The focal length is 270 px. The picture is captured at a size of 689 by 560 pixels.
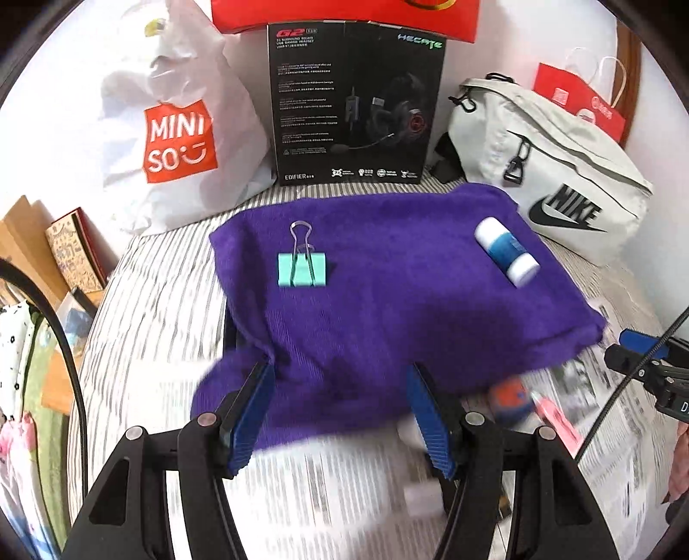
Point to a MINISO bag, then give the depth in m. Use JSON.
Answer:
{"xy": [181, 138], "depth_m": 0.186}

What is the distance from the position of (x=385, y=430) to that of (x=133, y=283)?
30.2 centimetres

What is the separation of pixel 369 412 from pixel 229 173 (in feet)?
0.916

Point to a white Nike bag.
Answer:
[556, 172]

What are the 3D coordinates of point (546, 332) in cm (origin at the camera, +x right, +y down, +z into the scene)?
(20.2, 3.2, 20.1)

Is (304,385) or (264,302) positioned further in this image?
(264,302)

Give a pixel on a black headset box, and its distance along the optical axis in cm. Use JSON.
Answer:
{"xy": [353, 104], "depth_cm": 25.6}

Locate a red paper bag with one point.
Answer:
[577, 104]

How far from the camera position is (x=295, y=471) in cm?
14.4

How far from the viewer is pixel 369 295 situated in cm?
22.5

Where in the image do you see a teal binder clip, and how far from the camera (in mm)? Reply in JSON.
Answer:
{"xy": [302, 268], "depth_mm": 226}

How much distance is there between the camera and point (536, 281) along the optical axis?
240 mm

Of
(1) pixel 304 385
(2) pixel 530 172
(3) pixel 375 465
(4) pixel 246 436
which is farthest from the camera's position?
(2) pixel 530 172

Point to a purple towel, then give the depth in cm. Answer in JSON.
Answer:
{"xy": [388, 284], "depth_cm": 23.2}

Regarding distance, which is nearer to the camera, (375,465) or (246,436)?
(246,436)

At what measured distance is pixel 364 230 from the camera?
0.894 feet

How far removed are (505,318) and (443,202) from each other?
0.149 metres

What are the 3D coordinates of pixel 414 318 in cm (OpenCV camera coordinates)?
(6.1, 1.6, 21.2)

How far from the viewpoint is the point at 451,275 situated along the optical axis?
0.242 metres

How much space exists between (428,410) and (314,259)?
167 millimetres

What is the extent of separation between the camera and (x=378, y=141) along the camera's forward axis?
0.300m

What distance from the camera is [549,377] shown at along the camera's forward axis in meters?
0.178

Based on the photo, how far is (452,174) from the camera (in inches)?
14.44
